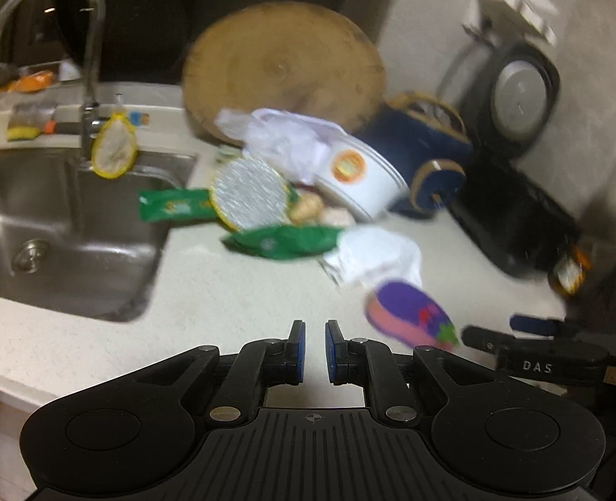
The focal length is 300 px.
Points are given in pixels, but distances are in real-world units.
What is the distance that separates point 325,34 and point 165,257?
50.5 cm

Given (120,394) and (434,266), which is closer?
(120,394)

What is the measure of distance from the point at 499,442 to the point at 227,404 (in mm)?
62

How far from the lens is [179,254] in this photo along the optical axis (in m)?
0.323

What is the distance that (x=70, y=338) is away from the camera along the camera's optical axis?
0.653 ft

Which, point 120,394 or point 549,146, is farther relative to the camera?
point 549,146

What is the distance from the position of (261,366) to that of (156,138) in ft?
2.030

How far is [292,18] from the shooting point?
459mm

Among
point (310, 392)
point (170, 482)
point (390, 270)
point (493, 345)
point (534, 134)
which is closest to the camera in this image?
point (170, 482)

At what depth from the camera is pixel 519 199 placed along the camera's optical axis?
0.460 m

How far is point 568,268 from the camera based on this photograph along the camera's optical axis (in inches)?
19.83

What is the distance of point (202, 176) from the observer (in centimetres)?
47.1

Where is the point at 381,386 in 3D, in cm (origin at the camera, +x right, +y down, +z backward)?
(1.9, 3.6, -7.1)

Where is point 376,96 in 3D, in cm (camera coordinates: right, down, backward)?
(13.8, -31.4, -54.1)

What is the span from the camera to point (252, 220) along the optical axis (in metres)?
0.374

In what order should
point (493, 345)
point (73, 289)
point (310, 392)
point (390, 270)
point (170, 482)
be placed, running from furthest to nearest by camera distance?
point (73, 289) > point (390, 270) > point (310, 392) > point (493, 345) > point (170, 482)

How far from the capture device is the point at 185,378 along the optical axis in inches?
2.82

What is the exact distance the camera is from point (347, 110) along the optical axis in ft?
1.798

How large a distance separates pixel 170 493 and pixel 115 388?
0.039m

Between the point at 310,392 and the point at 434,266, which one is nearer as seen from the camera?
the point at 310,392

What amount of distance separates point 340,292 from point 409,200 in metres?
0.256

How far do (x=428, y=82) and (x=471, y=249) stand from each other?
1.331 feet

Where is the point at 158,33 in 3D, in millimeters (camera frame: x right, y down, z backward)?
(-298, -431, -422)
